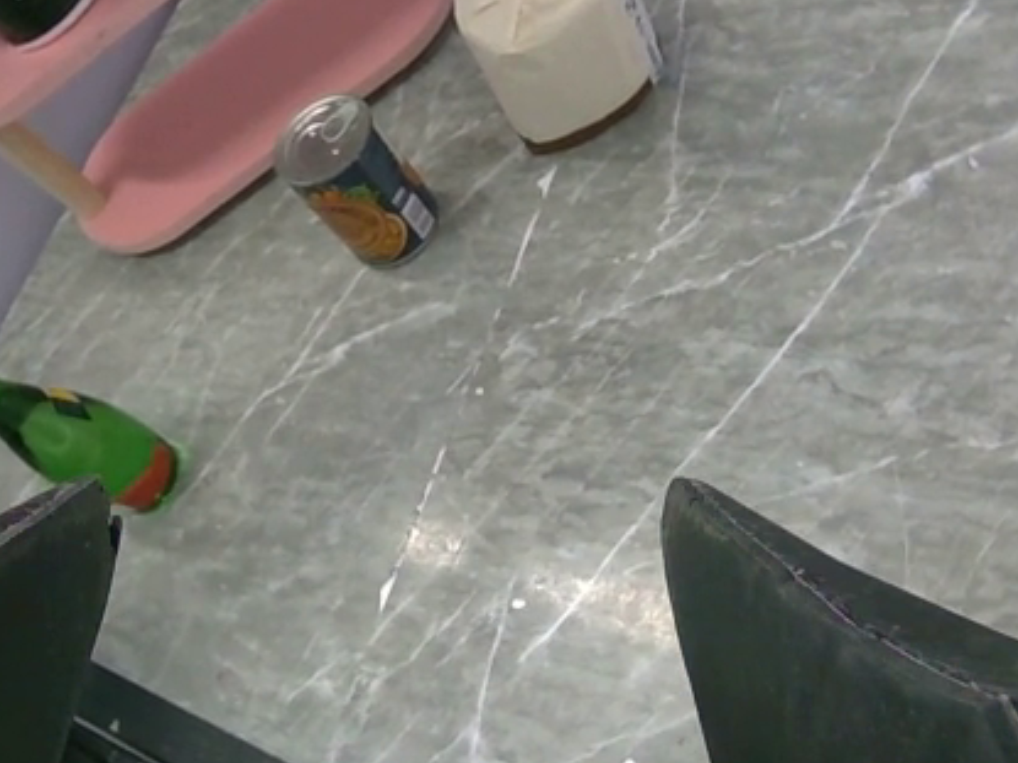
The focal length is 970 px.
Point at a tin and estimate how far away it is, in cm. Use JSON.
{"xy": [337, 160], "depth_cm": 62.0}
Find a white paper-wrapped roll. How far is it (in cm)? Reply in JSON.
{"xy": [550, 8], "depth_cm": 58.0}
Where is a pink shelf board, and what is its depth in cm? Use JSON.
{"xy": [364, 8], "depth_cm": 81.0}
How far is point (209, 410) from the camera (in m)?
0.73
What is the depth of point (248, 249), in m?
0.79
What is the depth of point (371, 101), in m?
0.80
